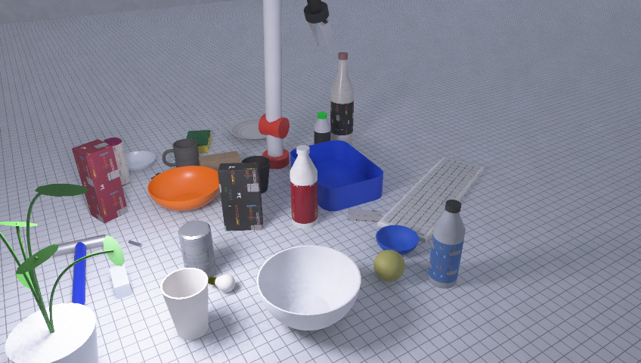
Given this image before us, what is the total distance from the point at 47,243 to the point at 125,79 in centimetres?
127.2

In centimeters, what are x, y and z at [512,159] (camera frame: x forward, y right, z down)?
(153.4, 60.6, -6.8)

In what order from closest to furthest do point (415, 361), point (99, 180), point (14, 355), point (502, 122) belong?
point (14, 355), point (415, 361), point (99, 180), point (502, 122)

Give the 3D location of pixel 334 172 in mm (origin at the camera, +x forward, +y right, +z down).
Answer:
(1465, 42, -28)

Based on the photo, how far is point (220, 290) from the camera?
101.0cm

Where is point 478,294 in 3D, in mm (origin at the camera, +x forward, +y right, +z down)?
(1009, 327, 234)

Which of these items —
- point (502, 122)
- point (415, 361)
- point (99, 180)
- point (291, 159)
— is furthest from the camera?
point (502, 122)

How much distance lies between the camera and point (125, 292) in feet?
3.289

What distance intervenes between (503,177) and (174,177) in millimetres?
952

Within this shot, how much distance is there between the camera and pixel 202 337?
2.995 feet

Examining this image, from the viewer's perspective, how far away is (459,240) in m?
0.968

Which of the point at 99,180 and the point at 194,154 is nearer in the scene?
the point at 99,180

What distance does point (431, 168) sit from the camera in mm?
1463

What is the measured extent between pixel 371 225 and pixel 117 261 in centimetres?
66.8

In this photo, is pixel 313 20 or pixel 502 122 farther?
pixel 502 122

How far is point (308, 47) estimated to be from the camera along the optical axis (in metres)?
2.744

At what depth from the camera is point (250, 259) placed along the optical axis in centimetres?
111.1

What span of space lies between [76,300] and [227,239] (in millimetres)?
348

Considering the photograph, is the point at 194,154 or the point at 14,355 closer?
the point at 14,355

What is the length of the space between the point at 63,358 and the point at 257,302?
0.368 metres

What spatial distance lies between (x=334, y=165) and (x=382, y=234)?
15.52 inches

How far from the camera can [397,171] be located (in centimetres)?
147.3

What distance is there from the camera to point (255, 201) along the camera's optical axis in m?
1.169
